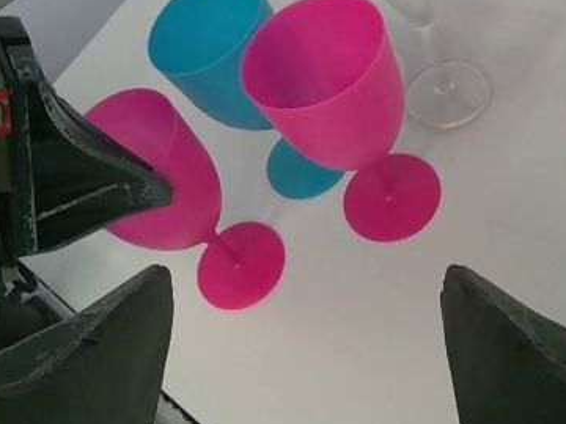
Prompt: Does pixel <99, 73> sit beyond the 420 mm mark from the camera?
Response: yes

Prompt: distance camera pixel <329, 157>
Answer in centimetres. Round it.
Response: approximately 36 cm

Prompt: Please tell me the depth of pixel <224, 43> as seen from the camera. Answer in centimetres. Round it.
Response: approximately 43 cm

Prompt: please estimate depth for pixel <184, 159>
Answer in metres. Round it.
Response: approximately 0.35 m

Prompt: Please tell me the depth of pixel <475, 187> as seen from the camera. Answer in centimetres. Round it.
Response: approximately 43 cm

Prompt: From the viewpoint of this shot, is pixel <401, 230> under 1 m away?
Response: yes

